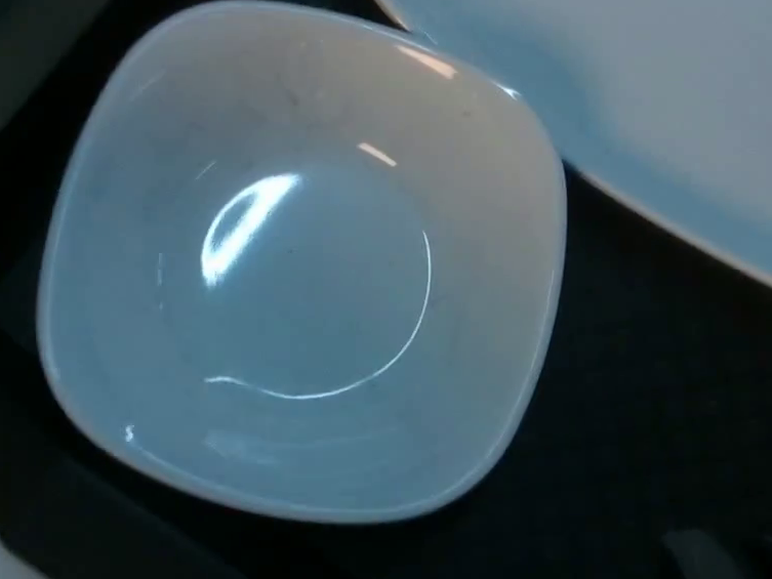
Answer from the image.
Picture the camera frozen in place: which way must the black tray at (737, 418) move to reach the horizontal centre of the image?
left
In the picture, would the small white dish at (299, 290) be moved right or left to get to the black tray at (737, 418)?
right
At a 20 centimetres opening, is the small white dish at (299, 290) narrow enough for the gripper fingers? (Y/N)
Y
Considering only the image's vertical axis, to reach the black tray at (737, 418), which way does the small white dish at (299, 290) need to move?
down
